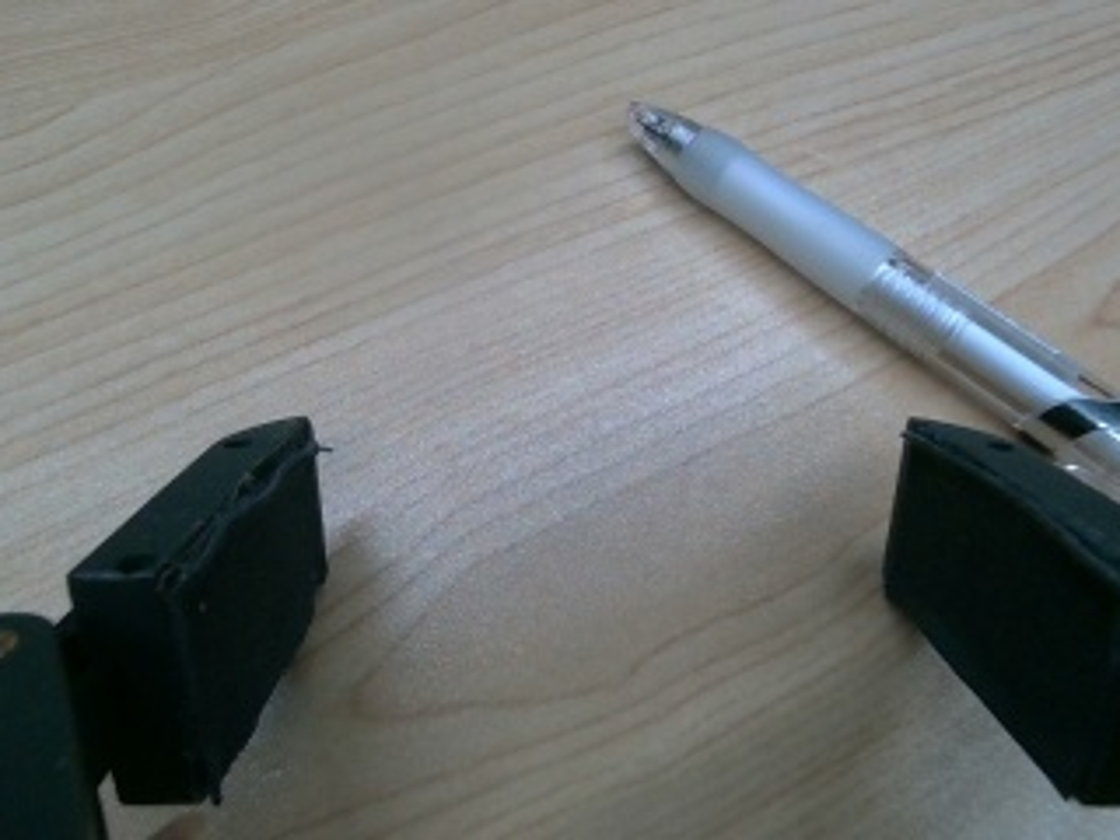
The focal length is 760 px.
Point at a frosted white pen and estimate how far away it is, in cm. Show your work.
Location: (1107, 439)
Edge pixels: (936, 370), (982, 304)
Size in pixels = √((982 − 936)² + (370 − 304)²) = 80 px
Real size ≈ 1.2 cm
Depth = focal length × real size / size in pixels = 760 × 1.2 / 80 = 11.4 cm
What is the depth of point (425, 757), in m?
0.093
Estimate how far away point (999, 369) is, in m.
0.111
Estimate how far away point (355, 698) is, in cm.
9.6
